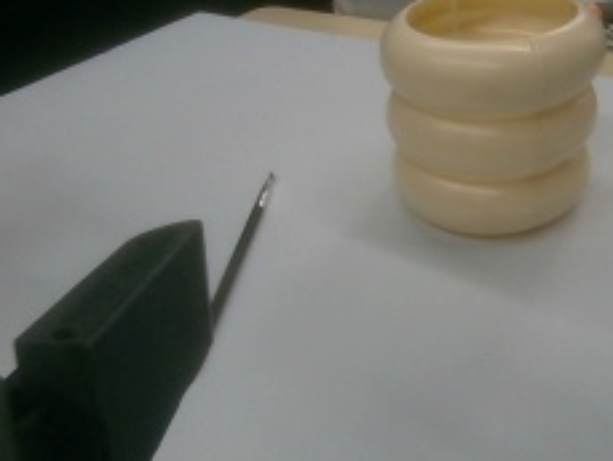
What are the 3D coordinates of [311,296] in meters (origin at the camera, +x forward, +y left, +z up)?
(0.278, -0.004, -0.031)

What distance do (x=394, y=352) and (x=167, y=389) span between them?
0.560 ft

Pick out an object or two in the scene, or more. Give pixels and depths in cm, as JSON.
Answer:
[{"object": "cream ribbed pot", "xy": [493, 103], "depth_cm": 23.4}, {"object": "thin black paintbrush", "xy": [244, 245], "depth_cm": 31.5}]

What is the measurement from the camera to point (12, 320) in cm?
30.4

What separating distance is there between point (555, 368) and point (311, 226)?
149 mm

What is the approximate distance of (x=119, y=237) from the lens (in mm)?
344

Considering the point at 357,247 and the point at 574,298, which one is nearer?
the point at 574,298

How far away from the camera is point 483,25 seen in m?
0.30

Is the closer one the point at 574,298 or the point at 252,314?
the point at 574,298

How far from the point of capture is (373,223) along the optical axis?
31.3 cm

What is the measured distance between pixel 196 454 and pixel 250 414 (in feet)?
0.08

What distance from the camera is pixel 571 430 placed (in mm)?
200

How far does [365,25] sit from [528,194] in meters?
0.42

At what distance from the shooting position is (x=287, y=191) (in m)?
0.35

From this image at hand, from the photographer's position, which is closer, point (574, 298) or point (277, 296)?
point (574, 298)

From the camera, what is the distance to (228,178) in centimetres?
37.6

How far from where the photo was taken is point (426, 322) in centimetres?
25.2

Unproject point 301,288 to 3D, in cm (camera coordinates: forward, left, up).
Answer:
(28.4, 0.1, -2.8)
